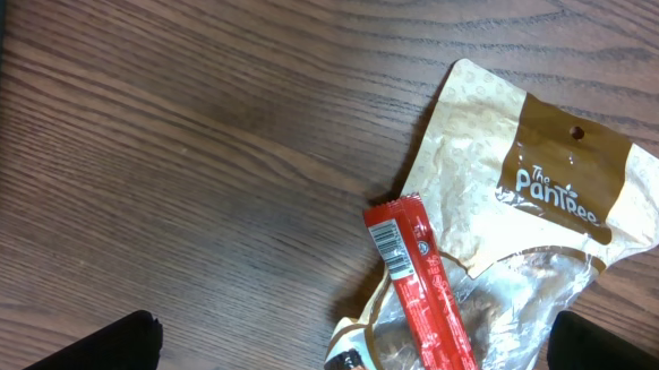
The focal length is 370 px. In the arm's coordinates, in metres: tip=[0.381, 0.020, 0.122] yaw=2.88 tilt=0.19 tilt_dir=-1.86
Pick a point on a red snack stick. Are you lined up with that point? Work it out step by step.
Red snack stick: pixel (398, 223)
Where the gripper would land: (344, 202)
Offset right in the picture ~ 0.028 m
Offset up in the picture ~ -0.006 m
Picture right, in the arm's axes = (cos(yaw), sin(yaw)) = (cos(2.88), sin(2.88)) = (-0.966, 0.259)
Picture up, in the arm's axes = (-sin(yaw), cos(yaw)) = (-0.259, -0.966)
Move = offset right * picture right + offset up * picture up = 0.028 * (-0.966, 0.259) + (-0.006) * (-0.259, -0.966) = (-0.025, 0.013) m
Target = tip + move = (0.381, 0.020) + (-0.025, 0.013) = (0.356, 0.033) m
Length of the move = sqrt((-0.025)**2 + 0.013**2) = 0.028 m
Lined up (within 0.02 m)? 0.028 >= 0.02, so no
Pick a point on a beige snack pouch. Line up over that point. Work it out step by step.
Beige snack pouch: pixel (548, 196)
Where the gripper would land: (344, 202)
Offset right in the picture ~ 0.107 m
Offset up in the picture ~ 0.011 m
Picture right, in the arm's axes = (cos(yaw), sin(yaw)) = (cos(2.88), sin(2.88)) = (-0.966, 0.259)
Picture up, in the arm's axes = (-sin(yaw), cos(yaw)) = (-0.259, -0.966)
Move = offset right * picture right + offset up * picture up = 0.107 * (-0.966, 0.259) + 0.011 * (-0.259, -0.966) = (-0.106, 0.017) m
Target = tip + move = (0.381, 0.020) + (-0.106, 0.017) = (0.275, 0.037) m
Length of the move = sqrt((-0.106)**2 + 0.017**2) = 0.107 m
Already lined up (within 0.02 m)? 0.107 >= 0.02, so no
